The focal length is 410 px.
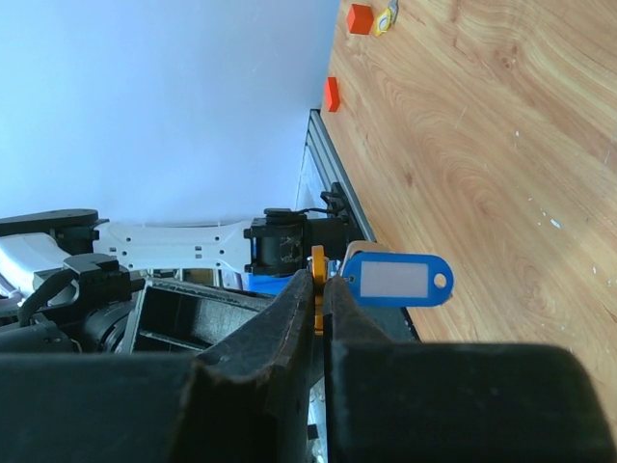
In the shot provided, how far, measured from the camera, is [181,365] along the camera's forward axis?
3.5 centimetres

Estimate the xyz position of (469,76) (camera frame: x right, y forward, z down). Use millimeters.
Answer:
(132, 328, -127)

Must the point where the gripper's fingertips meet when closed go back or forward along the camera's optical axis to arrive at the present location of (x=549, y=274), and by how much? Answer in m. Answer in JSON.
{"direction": "forward", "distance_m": 0.108}

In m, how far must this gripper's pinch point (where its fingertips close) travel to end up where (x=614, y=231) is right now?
0.17

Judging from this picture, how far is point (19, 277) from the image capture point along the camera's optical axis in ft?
1.31

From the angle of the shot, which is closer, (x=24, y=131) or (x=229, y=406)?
(x=229, y=406)

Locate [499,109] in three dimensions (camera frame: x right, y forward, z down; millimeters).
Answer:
(142, 296, -91)

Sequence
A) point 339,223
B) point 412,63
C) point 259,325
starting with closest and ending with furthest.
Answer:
point 259,325 < point 412,63 < point 339,223

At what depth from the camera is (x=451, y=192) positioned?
362 millimetres

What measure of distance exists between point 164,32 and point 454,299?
59.3 cm

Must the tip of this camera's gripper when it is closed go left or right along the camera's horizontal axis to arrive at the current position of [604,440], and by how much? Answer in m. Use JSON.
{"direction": "right", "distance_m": 0.018}

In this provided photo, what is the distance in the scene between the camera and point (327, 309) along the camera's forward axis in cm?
10.7

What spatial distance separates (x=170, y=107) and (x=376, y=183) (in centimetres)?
42.7

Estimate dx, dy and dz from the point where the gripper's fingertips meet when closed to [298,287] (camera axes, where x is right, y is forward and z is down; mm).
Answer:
(-7, -24, 0)

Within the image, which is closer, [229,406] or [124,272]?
[229,406]

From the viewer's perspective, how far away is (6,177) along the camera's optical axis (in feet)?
2.56

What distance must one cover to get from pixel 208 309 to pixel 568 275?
0.21m

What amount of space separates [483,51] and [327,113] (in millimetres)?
417

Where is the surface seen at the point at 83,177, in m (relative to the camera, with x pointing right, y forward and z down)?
(-0.423, 0.807, -0.101)

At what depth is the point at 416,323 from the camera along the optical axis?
1.424 feet

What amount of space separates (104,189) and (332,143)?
0.46m

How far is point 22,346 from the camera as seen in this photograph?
0.25 meters

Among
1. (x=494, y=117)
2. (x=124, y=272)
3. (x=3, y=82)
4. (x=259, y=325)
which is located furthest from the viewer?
(x=3, y=82)

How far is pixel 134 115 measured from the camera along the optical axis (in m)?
0.74

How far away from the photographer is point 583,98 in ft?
0.74

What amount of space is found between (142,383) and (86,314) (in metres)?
0.31

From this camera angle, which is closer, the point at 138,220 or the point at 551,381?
the point at 551,381
